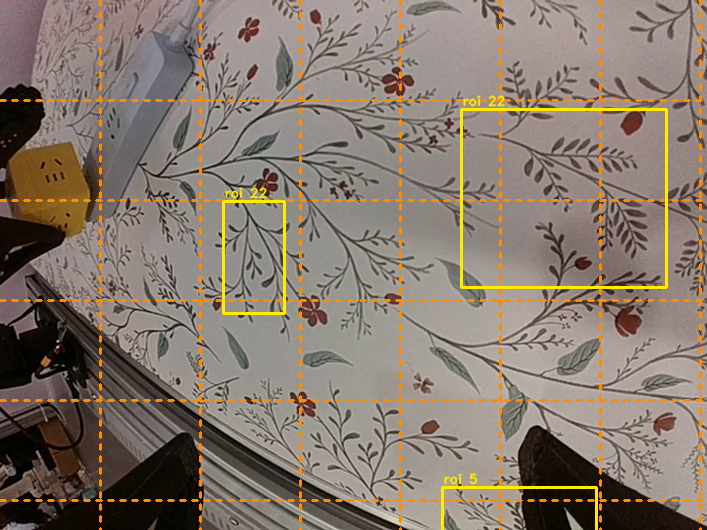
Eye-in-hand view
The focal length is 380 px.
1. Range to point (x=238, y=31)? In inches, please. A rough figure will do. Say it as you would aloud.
Eight inches
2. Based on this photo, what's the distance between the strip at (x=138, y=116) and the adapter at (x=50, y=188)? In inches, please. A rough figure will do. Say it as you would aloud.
Three inches
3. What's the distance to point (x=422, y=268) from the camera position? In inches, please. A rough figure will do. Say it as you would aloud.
Seven inches
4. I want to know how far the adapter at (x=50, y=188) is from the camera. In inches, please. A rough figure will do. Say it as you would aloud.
Eight inches
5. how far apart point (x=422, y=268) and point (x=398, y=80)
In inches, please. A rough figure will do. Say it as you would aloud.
Three inches
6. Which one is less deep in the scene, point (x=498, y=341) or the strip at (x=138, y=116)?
Point (x=498, y=341)
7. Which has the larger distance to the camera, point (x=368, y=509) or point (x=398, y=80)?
Point (x=368, y=509)
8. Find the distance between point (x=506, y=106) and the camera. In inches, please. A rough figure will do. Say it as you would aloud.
Five inches
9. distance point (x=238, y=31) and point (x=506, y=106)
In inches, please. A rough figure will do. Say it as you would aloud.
Six inches
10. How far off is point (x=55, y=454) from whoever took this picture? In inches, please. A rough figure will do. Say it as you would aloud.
Twenty-two inches
